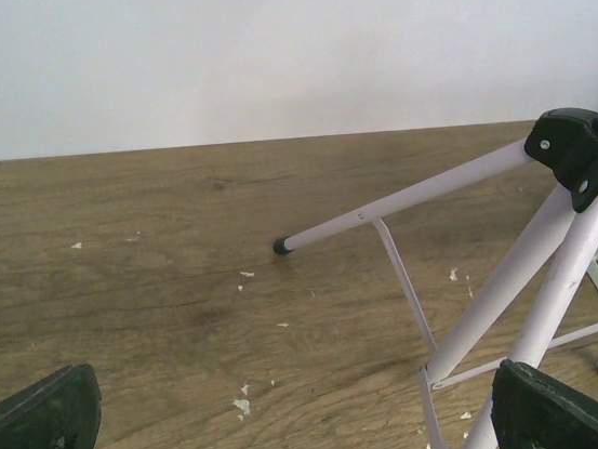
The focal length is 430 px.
Operator: distance from camera to the spot at pixel (220, 378)? In meters, please.
Robot: 0.366 m.
Operator: Identify whichever of the spot at pixel (358, 173) and the spot at pixel (254, 447) lies farther from the camera.
Robot: The spot at pixel (358, 173).
Operator: what depth is the spot at pixel (224, 169) at
In meters, please.
Robot: 0.568 m.
Operator: Tell me how far it is between the spot at pixel (224, 169) and the spot at pixel (206, 66). In meters, please.
Robot: 0.130 m.
